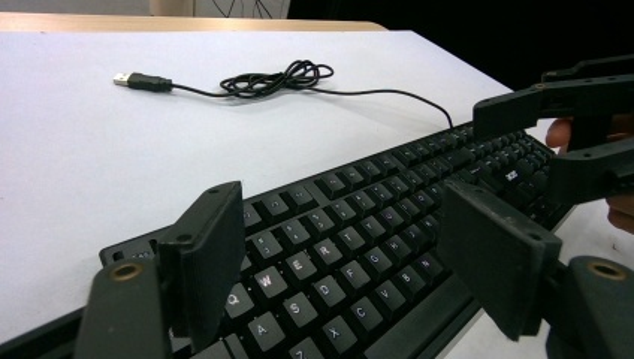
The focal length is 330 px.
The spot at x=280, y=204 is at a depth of 8 inches.
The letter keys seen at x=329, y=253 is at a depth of 7 inches.
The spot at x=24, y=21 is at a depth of 13 inches.
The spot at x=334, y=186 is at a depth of 9 inches.
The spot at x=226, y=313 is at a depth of 6 inches.
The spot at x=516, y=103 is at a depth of 8 inches.
